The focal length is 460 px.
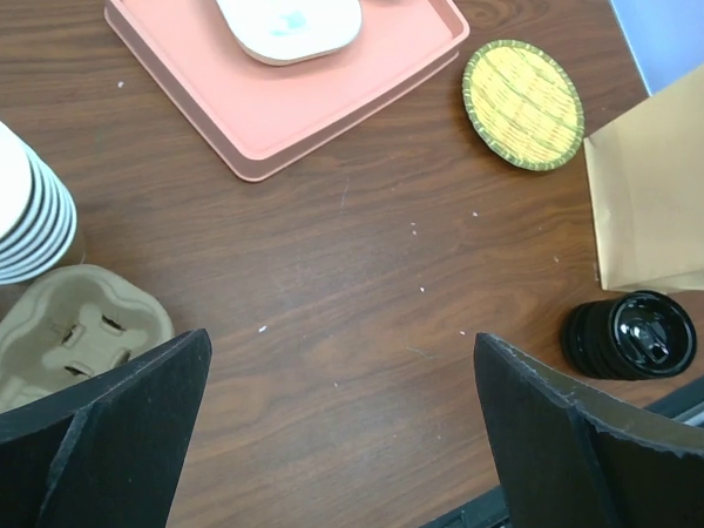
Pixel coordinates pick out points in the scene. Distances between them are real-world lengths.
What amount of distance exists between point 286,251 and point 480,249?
0.224m

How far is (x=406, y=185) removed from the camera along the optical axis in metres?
0.516

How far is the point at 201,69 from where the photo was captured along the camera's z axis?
1.516ft

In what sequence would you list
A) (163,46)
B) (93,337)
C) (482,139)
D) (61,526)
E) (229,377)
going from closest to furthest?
(61,526) → (93,337) → (229,377) → (163,46) → (482,139)

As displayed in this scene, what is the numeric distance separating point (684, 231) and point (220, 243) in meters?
0.480

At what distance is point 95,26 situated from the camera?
45.2 cm

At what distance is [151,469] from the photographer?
109mm

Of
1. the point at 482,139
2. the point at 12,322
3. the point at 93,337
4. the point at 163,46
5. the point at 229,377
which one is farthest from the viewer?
the point at 482,139

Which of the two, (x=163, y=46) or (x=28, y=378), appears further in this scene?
(x=163, y=46)

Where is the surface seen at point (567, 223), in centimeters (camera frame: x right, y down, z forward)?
(27.5, -5.2, 57.4)

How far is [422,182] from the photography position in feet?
1.717

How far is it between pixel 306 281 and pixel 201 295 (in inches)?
3.95

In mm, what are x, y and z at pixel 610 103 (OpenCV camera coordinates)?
(375, -232, 647)

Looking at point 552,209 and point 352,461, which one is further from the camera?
point 552,209

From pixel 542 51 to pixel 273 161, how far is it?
0.435 metres

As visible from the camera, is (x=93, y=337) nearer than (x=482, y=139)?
Yes

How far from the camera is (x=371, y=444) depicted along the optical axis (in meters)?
0.442

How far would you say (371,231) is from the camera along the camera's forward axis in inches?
19.33

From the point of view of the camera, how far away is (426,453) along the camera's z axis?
0.456 meters

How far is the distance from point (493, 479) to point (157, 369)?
455mm

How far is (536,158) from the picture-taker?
0.560 metres

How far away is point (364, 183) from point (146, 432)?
0.420 metres

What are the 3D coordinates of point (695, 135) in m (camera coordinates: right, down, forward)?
(0.358, -0.134, 0.463)
